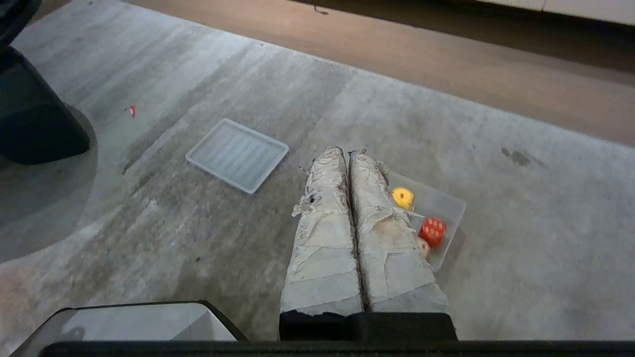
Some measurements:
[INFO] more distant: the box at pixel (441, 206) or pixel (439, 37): Pixel (439, 37).
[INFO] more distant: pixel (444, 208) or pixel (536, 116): Pixel (536, 116).
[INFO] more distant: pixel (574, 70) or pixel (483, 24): Pixel (483, 24).
